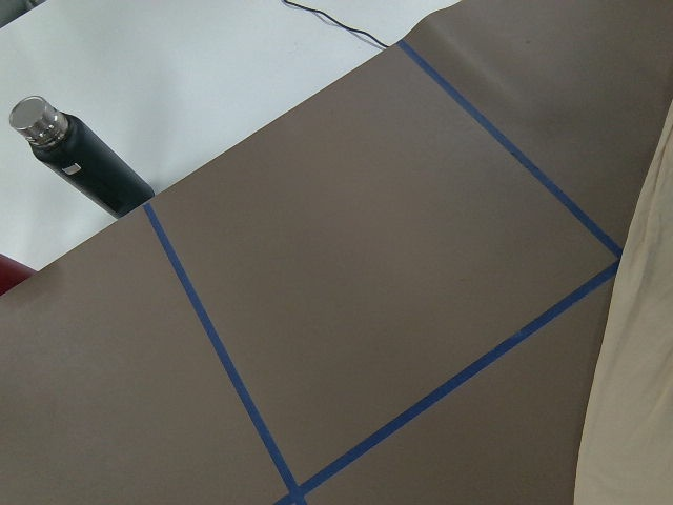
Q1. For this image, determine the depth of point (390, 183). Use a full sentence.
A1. Measured from the camera, point (390, 183) is 57.9 cm away.

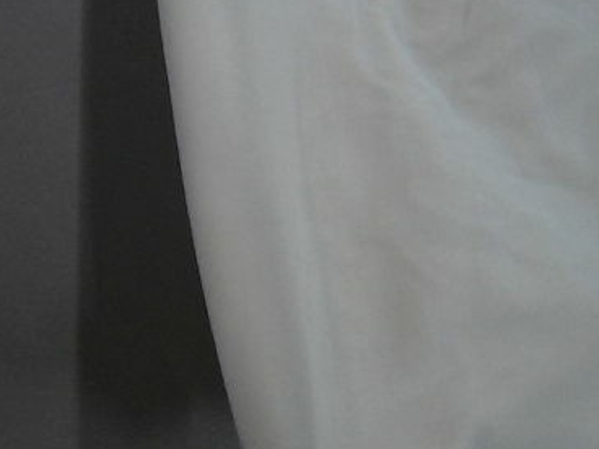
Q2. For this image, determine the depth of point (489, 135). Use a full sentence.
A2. Measured from the camera, point (489, 135) is 21.5 cm away.

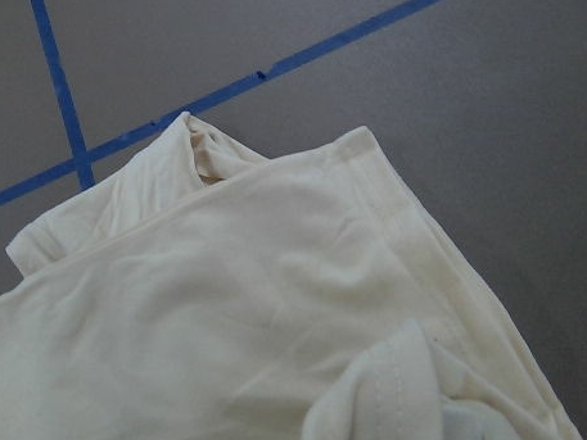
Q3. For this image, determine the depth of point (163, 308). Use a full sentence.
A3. Measured from the camera, point (163, 308) is 31.9 cm away.

